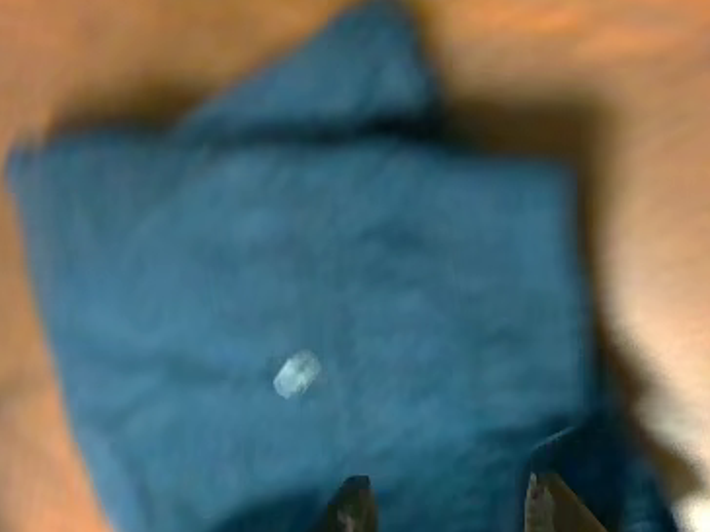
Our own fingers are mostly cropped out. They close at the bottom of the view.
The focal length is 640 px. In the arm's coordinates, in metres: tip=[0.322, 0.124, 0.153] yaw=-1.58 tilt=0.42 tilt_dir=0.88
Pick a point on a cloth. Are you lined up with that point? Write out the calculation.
Cloth: at (299, 275)
Spot straight below the gripper: (580, 324)
Error right in the image ≈ -0.113 m
Error up in the image ≈ 0.013 m
Image right, in the arm's axes = (cos(yaw), sin(yaw)) = (cos(-1.58), sin(-1.58)) = (-0.009, -1.000)
Image up, in the arm's axes = (-sin(yaw), cos(yaw)) = (1.000, -0.009)
Move = error right × image right + error up × image up = -0.113 × (-0.009, -1.000) + 0.013 × (1.000, -0.009) = (0.014, 0.113) m
New position = tip + move = (0.322, 0.124) + (0.014, 0.113) = (0.336, 0.237) m
Length of the move = √(0.014² + 0.113²) = 0.114 m
Lined up (within 0.02 m)? 0.114 ≥ 0.02, so no
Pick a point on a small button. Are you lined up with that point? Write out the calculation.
Small button: at (299, 373)
Spot straight below the gripper: (580, 324)
Error right in the image ≈ -0.117 m
Error up in the image ≈ -0.030 m
Image right, in the arm's axes = (cos(yaw), sin(yaw)) = (cos(-1.58), sin(-1.58)) = (-0.009, -1.000)
Image up, in the arm's axes = (-sin(yaw), cos(yaw)) = (1.000, -0.009)
Move = error right × image right + error up × image up = -0.117 × (-0.009, -1.000) + (-0.030) × (1.000, -0.009) = (-0.029, 0.117) m
New position = tip + move = (0.322, 0.124) + (-0.029, 0.117) = (0.293, 0.241) m
Length of the move = √((-0.029)² + 0.117²) = 0.121 m
Lined up (within 0.02 m)? 0.121 ≥ 0.02, so no
